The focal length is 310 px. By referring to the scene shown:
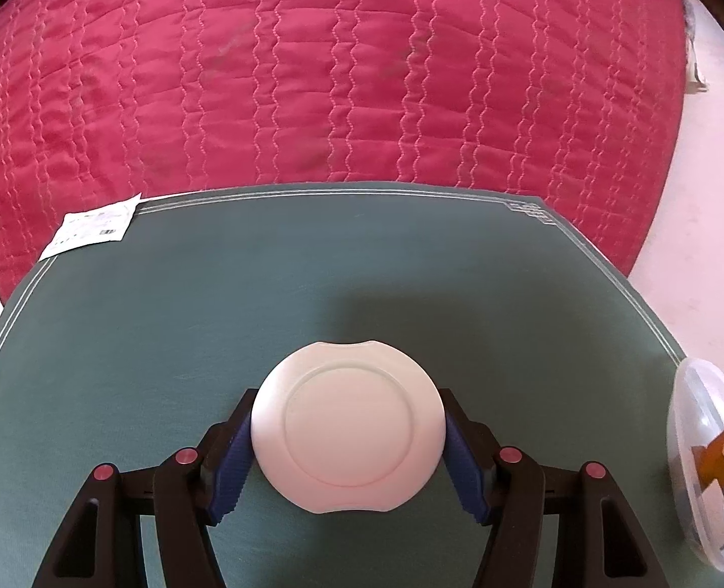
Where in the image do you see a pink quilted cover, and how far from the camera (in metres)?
[324, 84], 0.336 metres

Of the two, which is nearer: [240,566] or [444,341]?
[240,566]

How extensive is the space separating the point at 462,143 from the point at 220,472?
485mm

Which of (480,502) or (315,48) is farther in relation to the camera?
(315,48)

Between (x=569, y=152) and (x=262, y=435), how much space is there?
62.5 cm

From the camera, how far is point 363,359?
0.10 meters

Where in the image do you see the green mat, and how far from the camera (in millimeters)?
[198, 321], 190 millimeters

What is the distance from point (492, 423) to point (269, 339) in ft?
0.47

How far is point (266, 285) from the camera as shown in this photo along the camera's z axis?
0.738 ft

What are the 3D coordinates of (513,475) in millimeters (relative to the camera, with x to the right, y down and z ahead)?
(39, 45, 62)

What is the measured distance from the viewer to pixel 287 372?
0.322ft

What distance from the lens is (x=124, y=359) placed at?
0.15 metres

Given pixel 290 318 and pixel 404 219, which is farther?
pixel 404 219

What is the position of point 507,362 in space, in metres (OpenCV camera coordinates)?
(0.098, 0.045, 0.189)

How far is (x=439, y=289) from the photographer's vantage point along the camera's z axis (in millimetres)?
241

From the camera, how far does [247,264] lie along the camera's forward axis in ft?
0.80

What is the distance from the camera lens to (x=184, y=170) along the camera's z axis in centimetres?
35.6

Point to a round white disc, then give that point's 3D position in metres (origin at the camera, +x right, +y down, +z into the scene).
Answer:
(348, 427), at (-0.004, 0.041, 0.089)

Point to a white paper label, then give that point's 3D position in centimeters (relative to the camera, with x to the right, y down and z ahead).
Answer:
[92, 227], at (-33.5, -9.0, 27.2)

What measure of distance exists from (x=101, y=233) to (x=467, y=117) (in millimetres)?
515

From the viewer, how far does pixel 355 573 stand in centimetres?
8.8
